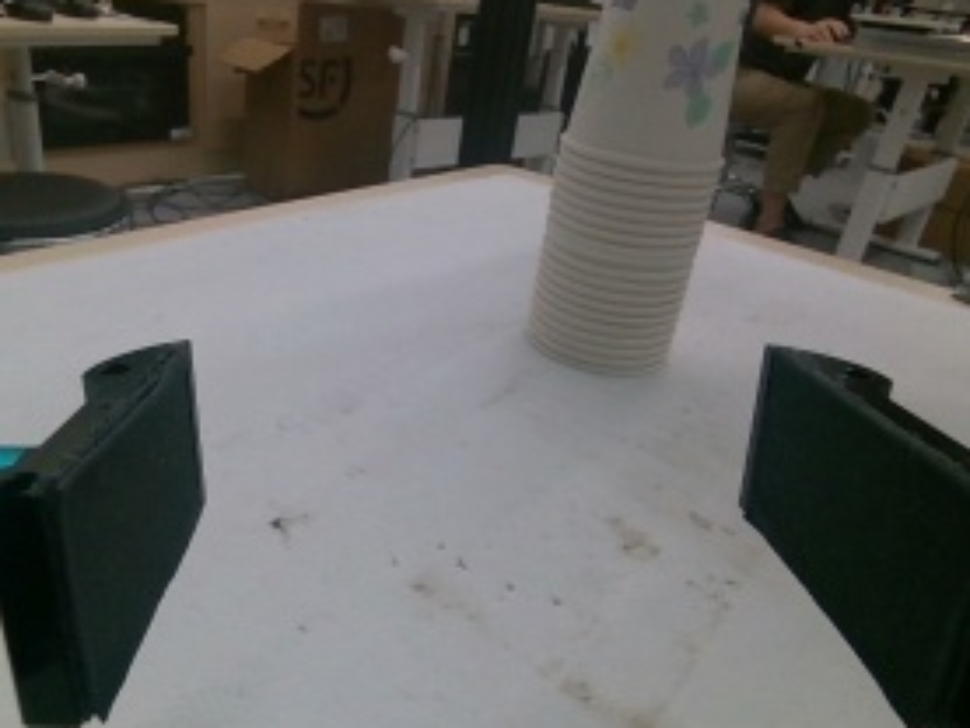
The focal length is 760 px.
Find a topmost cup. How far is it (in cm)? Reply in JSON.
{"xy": [649, 110], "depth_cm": 31.1}
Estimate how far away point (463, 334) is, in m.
0.385
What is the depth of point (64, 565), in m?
0.062
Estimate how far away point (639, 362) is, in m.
0.361
